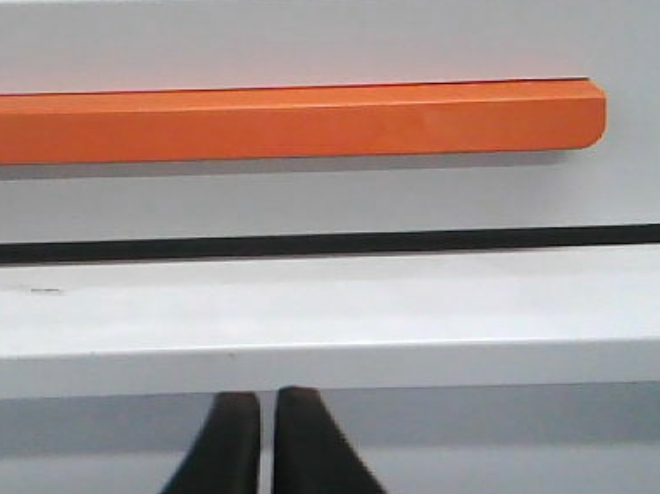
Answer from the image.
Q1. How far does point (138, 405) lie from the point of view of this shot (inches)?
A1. Roughly 13 inches

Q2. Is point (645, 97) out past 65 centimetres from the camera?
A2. No

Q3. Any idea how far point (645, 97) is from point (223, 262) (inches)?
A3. Roughly 7 inches

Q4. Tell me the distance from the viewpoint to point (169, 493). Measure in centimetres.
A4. Roughly 9 centimetres

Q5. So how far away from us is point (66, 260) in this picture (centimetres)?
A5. Roughly 37 centimetres

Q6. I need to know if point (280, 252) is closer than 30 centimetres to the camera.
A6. No

